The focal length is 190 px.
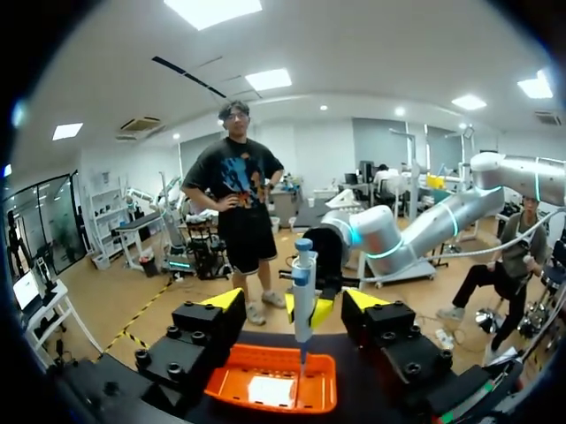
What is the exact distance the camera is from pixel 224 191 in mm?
1076

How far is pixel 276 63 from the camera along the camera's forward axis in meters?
1.74

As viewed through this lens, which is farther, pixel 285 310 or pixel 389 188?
pixel 389 188

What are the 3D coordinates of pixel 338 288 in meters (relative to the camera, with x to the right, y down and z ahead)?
(0.069, 0.100, 0.262)

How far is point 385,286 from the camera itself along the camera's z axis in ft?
5.67

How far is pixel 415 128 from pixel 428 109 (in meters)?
1.60

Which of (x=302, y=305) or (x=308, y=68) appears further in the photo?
(x=308, y=68)

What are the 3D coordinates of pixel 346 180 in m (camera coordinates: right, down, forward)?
(1.404, -1.050, 4.652)

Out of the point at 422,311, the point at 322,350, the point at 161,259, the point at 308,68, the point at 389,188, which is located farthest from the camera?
the point at 389,188

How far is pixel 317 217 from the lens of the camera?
1708 mm

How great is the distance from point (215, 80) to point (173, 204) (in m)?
1.99

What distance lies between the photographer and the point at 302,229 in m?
1.50

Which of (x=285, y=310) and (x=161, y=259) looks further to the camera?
(x=161, y=259)

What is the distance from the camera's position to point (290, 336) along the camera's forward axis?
480 mm

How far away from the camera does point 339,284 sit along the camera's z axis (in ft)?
0.88

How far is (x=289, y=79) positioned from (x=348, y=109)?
2.02 meters

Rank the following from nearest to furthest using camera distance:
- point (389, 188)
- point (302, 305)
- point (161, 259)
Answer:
point (302, 305), point (161, 259), point (389, 188)

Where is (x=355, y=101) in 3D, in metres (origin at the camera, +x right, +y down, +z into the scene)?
(1.249, -2.381, 3.018)

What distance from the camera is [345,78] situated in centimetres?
220.6

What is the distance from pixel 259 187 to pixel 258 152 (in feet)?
0.76

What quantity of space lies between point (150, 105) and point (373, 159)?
5270mm

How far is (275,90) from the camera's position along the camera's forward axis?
2.67m

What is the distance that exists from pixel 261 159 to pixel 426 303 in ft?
6.29
